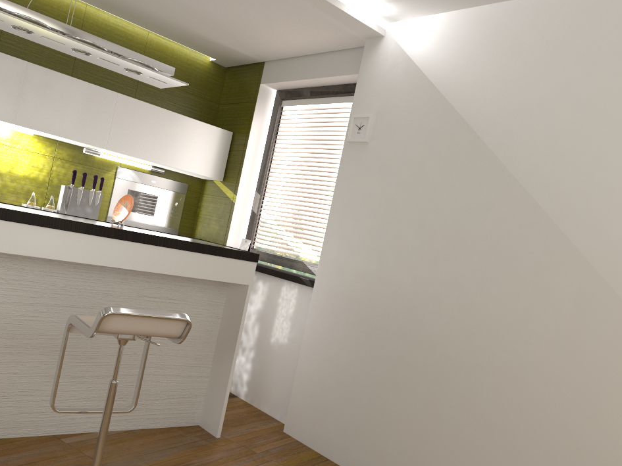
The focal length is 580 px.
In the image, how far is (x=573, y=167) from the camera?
2.75m

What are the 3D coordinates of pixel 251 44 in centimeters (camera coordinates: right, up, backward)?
(-46, 145, -449)

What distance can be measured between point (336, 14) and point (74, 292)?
2229 millimetres

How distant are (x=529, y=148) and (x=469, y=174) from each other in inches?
13.5

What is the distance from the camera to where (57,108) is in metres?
4.05

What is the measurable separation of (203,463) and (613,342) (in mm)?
2085

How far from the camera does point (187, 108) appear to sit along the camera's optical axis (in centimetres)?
509

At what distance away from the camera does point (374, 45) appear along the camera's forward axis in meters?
3.83

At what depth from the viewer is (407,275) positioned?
3.34 metres

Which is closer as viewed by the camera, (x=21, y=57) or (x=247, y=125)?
(x=21, y=57)

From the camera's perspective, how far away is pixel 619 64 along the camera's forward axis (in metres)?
2.68

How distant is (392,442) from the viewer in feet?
10.6

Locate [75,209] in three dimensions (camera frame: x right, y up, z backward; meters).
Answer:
(-1.79, 0.17, -4.40)

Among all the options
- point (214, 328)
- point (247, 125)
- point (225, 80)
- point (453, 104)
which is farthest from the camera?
point (225, 80)

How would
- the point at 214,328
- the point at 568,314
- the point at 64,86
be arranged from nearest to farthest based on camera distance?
1. the point at 568,314
2. the point at 214,328
3. the point at 64,86

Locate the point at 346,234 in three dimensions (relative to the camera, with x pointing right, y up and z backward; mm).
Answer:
(226, -13, -3731)

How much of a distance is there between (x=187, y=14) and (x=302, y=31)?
84 centimetres

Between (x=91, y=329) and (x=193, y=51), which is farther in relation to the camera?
(x=193, y=51)

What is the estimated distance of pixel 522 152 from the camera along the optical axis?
2949 millimetres

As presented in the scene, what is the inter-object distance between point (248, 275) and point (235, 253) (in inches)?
7.0

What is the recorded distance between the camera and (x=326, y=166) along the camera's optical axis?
4.43m

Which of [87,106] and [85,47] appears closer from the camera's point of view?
[85,47]

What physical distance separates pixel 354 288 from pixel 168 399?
1.30 m
